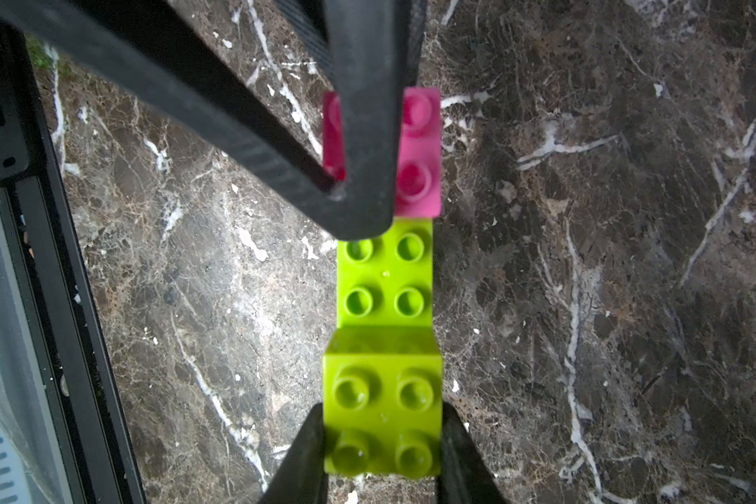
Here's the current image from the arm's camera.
The true width of the lime green brick located at (381, 363) is 30 mm.
Looking through the camera, the lime green brick located at (381, 363) is about 78 mm away.
The image puts the pink brick located at (420, 152) at a depth of 77 mm.
